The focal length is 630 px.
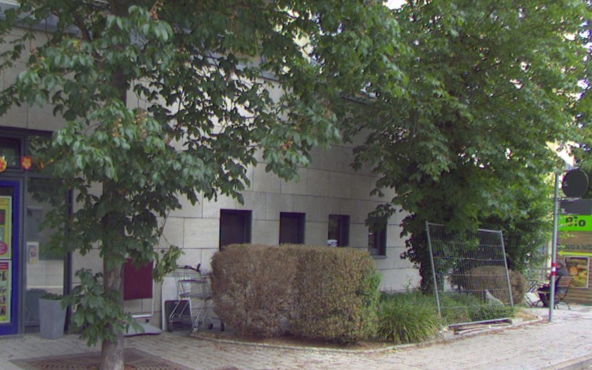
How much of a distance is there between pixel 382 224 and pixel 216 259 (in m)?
6.62

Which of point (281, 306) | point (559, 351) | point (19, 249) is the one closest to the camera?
point (19, 249)

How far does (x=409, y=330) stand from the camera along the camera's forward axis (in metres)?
10.6

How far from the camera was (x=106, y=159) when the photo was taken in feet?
16.1

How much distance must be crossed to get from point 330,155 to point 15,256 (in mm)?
6943

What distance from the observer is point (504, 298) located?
15.5 meters

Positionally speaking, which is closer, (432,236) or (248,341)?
(248,341)

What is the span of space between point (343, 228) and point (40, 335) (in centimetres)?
738

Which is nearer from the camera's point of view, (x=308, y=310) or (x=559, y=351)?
(x=308, y=310)

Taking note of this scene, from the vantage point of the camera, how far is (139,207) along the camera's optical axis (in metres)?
7.29

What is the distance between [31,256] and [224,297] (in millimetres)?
3621

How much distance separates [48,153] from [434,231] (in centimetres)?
871

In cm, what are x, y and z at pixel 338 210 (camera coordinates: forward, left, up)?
(1360, -83, -51)

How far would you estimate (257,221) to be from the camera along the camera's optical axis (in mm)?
11714

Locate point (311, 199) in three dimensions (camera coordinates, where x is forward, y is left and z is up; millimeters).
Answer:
(12951, -285, -282)

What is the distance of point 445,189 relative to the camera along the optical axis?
12.1 metres

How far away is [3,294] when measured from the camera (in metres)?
8.37

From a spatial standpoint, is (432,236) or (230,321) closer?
(230,321)

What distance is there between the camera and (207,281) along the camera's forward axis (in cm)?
1074

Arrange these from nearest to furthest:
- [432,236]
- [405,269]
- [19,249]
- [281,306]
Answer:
[19,249] < [281,306] < [432,236] < [405,269]

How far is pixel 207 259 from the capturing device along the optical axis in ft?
35.2

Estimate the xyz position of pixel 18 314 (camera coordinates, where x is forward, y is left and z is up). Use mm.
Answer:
(8485, 3954, -1776)

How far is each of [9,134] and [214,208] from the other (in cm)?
373
